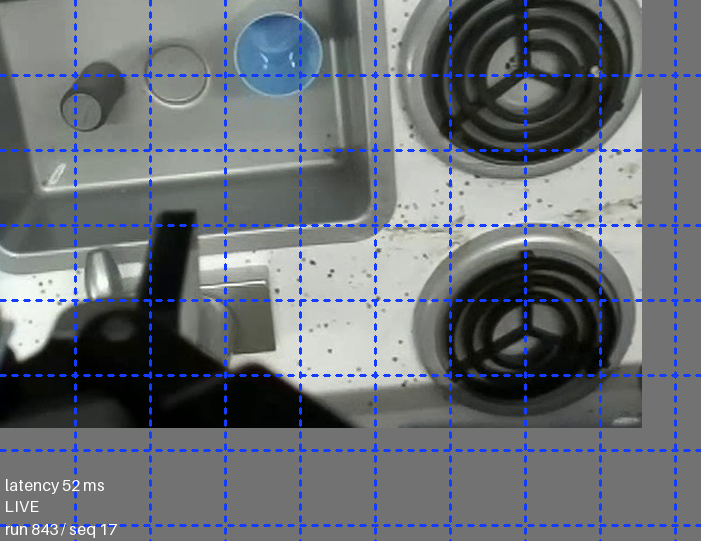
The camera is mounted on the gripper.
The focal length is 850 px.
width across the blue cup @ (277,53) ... 4.8 cm
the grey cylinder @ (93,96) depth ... 48.2 cm
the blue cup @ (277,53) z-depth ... 46.7 cm
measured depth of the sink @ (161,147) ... 55.3 cm
